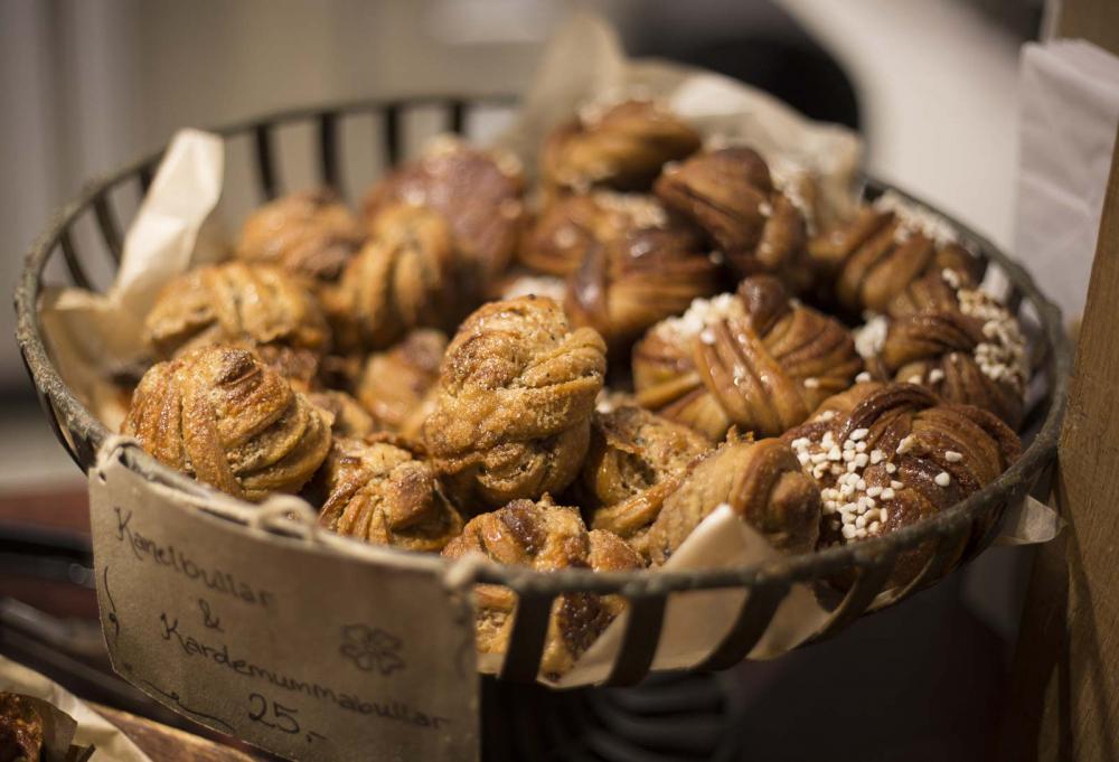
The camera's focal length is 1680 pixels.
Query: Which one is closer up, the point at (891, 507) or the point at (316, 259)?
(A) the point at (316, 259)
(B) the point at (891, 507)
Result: B
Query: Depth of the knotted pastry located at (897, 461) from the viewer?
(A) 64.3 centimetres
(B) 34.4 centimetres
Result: A
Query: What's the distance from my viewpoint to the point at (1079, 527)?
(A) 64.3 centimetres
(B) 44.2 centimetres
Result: A
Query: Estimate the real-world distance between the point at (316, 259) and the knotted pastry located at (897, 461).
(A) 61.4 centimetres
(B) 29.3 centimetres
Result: B
